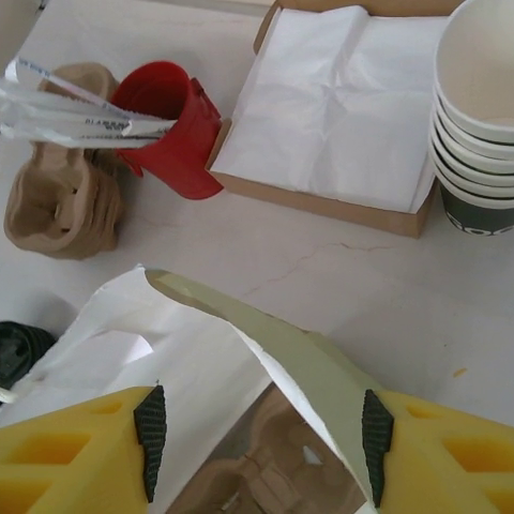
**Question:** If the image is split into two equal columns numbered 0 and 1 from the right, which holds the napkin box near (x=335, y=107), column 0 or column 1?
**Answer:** Column 0

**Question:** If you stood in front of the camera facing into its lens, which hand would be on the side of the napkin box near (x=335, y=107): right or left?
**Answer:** Left

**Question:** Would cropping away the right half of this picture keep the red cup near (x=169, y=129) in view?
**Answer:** Yes

